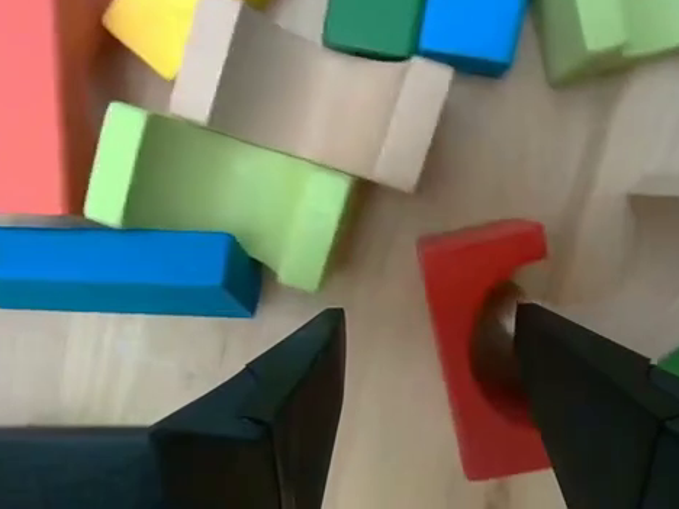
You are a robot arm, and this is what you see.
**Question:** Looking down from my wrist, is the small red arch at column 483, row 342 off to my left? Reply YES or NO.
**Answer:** NO

